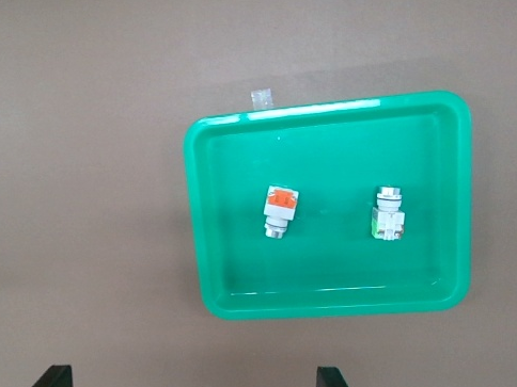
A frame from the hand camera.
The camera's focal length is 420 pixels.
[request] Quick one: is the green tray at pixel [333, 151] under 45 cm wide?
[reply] yes
